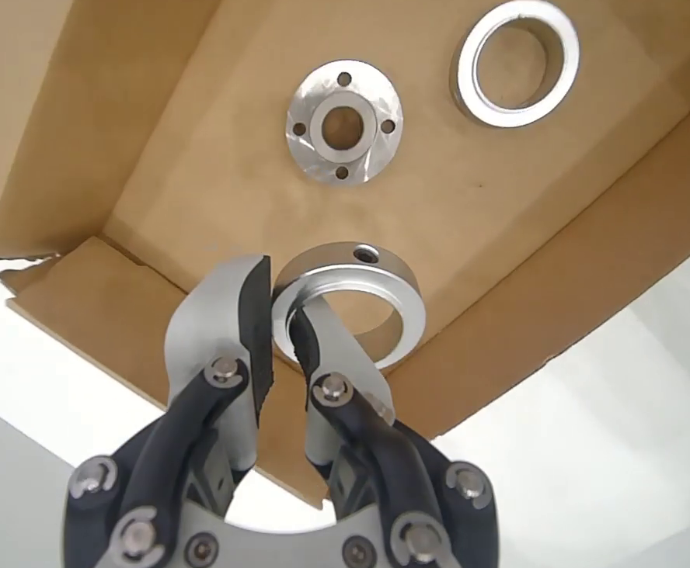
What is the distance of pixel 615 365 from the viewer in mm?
245

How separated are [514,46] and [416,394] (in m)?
0.18

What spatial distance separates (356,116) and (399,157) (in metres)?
0.03

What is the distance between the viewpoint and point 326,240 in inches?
8.37

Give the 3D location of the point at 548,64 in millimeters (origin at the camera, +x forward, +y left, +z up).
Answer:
(177, -90, 98)

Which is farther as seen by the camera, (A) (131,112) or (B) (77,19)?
(A) (131,112)

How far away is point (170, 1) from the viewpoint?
0.14 metres

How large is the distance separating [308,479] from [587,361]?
181 mm

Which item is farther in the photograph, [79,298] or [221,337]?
[79,298]

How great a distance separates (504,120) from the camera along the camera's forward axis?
0.576ft

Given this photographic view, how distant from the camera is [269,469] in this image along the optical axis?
0.19 meters

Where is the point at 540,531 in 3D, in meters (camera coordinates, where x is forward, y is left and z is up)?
(0.324, -0.164, -0.207)

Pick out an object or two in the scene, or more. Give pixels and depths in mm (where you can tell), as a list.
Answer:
- silver metal collar (352, 296)
- plain smooth ring (517, 63)
- flanged disc (345, 128): 186 mm

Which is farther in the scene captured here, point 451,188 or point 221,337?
point 451,188

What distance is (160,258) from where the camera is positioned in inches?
8.61

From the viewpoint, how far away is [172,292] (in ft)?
0.71

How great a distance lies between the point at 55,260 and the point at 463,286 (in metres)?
0.23

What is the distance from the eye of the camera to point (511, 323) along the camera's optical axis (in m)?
0.20
